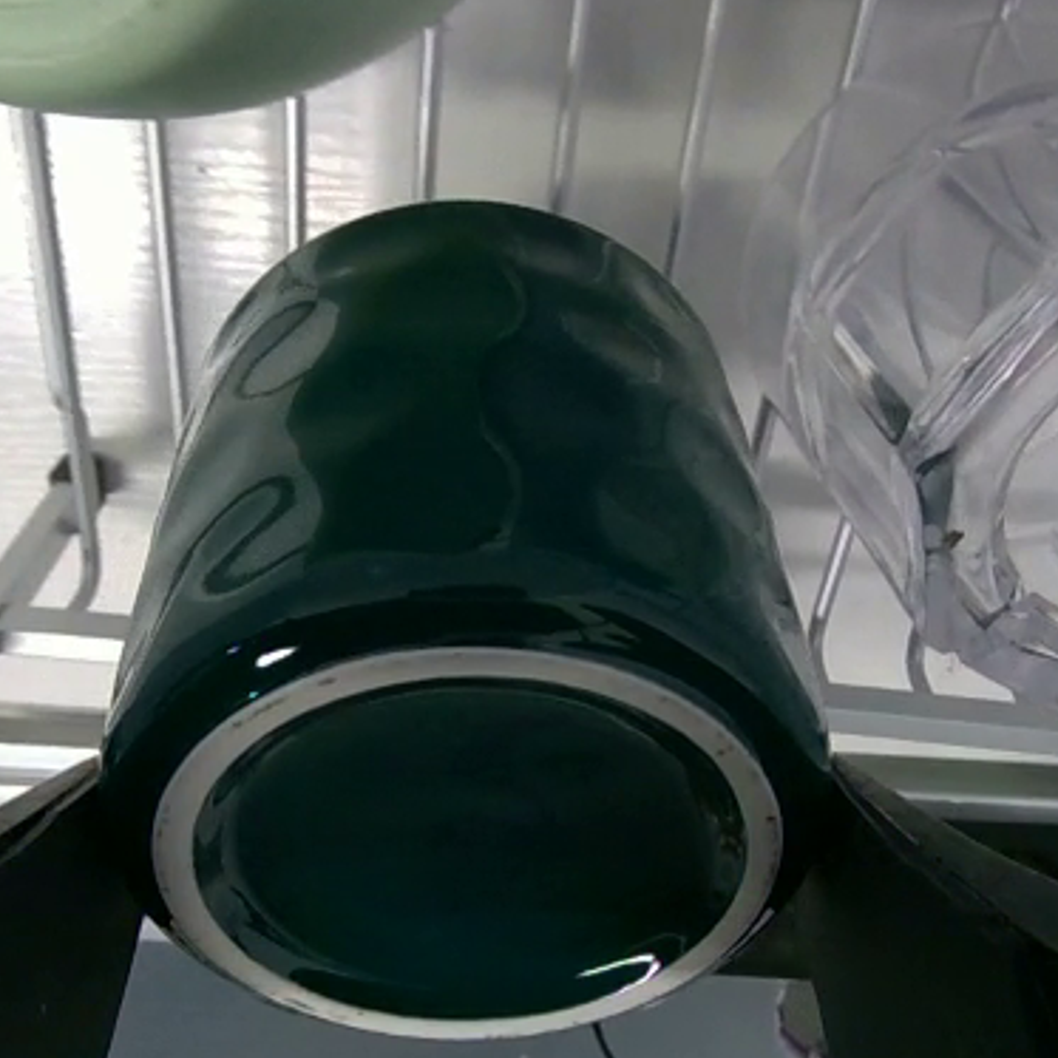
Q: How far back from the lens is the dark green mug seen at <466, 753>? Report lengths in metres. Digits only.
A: 0.11
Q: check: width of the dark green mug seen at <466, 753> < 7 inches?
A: yes
